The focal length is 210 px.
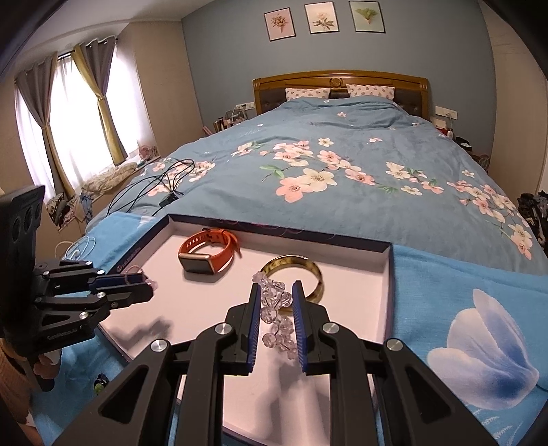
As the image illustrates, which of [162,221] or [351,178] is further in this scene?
[351,178]

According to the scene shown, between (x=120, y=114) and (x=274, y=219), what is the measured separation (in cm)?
263.6

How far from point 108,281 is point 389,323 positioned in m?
0.232

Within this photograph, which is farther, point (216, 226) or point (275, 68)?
point (275, 68)

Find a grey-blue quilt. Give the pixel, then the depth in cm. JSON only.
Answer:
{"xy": [343, 144], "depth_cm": 74.0}

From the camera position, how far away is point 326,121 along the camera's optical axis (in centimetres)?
105.3

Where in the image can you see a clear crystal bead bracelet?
(274, 309)

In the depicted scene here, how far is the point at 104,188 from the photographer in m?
1.525

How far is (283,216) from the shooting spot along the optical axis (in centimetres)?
41.1

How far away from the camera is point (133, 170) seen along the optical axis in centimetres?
181.0

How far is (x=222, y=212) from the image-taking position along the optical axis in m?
0.456

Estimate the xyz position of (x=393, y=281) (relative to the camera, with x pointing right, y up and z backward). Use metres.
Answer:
(0.094, -0.035, -0.146)

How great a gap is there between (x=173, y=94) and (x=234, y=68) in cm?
81.1

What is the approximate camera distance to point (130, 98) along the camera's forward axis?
5.433ft

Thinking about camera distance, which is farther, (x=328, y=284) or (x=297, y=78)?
(x=297, y=78)

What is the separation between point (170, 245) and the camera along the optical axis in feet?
0.902

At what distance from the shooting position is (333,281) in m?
0.192

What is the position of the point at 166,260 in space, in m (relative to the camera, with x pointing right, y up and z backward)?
(-0.143, -0.031, -0.251)

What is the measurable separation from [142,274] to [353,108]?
1737 mm
